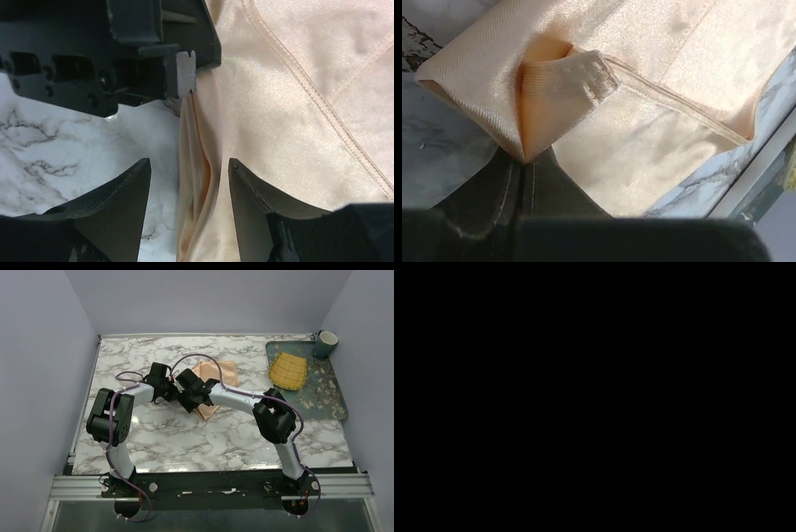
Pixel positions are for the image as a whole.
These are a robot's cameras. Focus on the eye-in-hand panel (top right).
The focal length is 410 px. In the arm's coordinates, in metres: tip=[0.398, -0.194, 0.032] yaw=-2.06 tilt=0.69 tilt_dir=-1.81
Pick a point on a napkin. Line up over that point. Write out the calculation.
Napkin: at (680, 9)
Where the gripper would land: (508, 120)
Offset right in the image: about 0.091 m
Offset up in the image: about 0.018 m
Image right, in the arm's axes = (cos(yaw), sin(yaw)) = (cos(-2.06), sin(-2.06)) = (-0.470, -0.883)
Image up, in the arm's axes = (-sin(yaw), cos(yaw)) = (0.883, -0.470)
Move = offset right * image right + offset up * image up = 0.091 * (-0.470, -0.883) + 0.018 * (0.883, -0.470) = (-0.027, -0.089) m
Goal = tip + move = (0.398, -0.194) + (-0.027, -0.089) = (0.371, -0.283) m
Distance to move = sqrt((-0.027)^2 + (-0.089)^2) = 0.093 m
Already lined up (within 0.02 m)? 0.093 >= 0.02, so no
